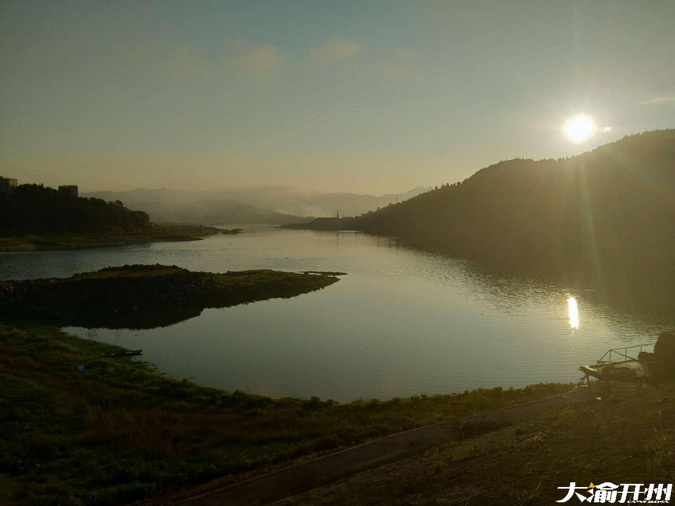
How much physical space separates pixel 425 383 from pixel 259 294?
3631 centimetres

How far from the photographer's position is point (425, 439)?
49.0 feet

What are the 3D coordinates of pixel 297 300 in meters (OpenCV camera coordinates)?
(-4.86, 5.82, 55.56)

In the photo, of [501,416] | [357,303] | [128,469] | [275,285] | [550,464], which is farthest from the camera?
[275,285]

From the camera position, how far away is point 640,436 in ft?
35.4

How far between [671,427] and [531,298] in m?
45.4

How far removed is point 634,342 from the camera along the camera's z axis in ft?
110

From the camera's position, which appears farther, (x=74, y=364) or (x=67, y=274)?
(x=67, y=274)

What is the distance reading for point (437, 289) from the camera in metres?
62.3

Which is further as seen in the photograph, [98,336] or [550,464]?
[98,336]

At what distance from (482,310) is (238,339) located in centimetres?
2529

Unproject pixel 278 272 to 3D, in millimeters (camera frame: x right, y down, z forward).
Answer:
(-9258, 3031, 71688)

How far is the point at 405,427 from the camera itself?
1667 centimetres

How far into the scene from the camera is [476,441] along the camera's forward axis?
546 inches

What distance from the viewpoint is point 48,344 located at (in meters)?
30.4

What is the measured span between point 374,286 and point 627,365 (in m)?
47.1

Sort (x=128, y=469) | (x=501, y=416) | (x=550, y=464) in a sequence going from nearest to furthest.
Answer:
(x=550, y=464)
(x=128, y=469)
(x=501, y=416)

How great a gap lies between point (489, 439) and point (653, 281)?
64.7m

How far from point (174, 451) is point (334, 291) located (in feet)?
152

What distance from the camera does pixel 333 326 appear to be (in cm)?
4044

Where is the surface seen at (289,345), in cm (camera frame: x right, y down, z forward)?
(-364, 697, 3431)

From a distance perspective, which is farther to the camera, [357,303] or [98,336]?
[357,303]

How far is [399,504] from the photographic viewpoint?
9.99 m
